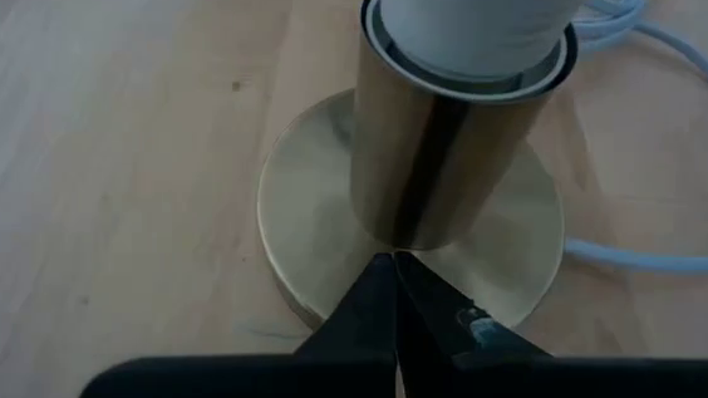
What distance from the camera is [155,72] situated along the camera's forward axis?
17.3 cm

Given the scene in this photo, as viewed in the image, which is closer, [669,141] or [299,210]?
[299,210]

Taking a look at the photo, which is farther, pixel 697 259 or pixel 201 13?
pixel 201 13

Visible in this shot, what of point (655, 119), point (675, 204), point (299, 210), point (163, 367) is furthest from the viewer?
point (655, 119)

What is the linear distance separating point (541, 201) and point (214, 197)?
112 mm

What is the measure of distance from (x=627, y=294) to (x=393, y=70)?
115 millimetres

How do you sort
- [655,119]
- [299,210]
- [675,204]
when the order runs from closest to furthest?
[299,210], [675,204], [655,119]

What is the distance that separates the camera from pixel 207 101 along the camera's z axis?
16.6cm

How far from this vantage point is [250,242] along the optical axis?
13.4 centimetres

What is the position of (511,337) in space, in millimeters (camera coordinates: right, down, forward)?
(25, 22, 63)

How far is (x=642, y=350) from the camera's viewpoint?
122 mm

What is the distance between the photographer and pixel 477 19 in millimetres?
60

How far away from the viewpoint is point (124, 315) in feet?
0.396

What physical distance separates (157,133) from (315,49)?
78 mm

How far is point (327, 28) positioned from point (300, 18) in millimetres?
15

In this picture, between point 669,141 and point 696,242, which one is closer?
point 696,242

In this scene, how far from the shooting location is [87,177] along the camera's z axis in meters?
0.144

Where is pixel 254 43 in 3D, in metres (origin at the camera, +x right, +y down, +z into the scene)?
(-0.046, -0.071, 0.185)

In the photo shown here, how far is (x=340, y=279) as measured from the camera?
0.379ft

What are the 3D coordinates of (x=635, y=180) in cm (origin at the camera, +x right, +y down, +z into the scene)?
(10.9, -0.7, 15.6)

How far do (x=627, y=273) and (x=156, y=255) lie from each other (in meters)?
0.156

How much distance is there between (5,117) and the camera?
0.156 m

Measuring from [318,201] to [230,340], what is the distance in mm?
49
